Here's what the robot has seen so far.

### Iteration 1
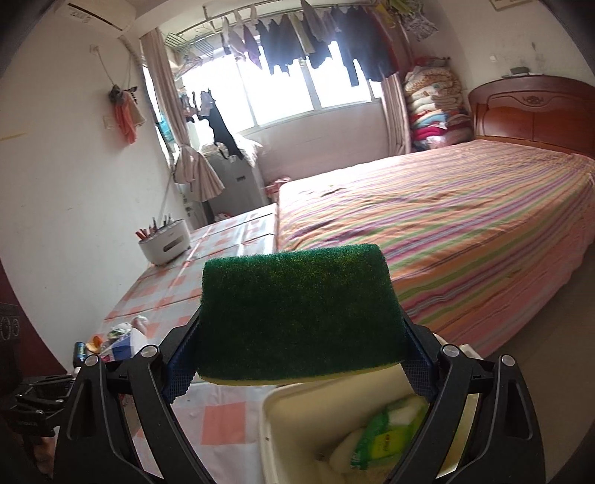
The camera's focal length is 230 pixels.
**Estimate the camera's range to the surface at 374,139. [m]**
about 2.58 m


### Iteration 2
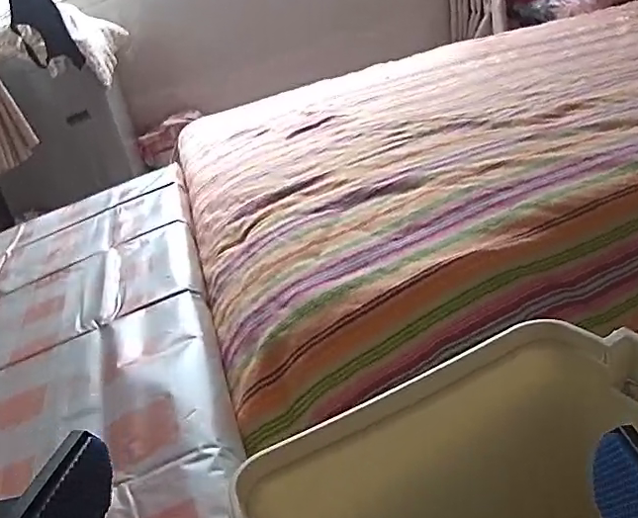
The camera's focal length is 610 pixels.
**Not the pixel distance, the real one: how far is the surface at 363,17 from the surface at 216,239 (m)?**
about 2.47 m

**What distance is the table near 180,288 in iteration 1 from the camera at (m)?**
about 0.54 m

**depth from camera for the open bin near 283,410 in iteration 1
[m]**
about 0.20 m

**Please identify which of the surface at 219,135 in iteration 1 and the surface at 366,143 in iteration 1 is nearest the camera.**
the surface at 219,135 in iteration 1

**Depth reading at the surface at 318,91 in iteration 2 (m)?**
about 1.51 m

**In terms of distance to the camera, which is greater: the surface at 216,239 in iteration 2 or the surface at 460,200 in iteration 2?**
the surface at 216,239 in iteration 2

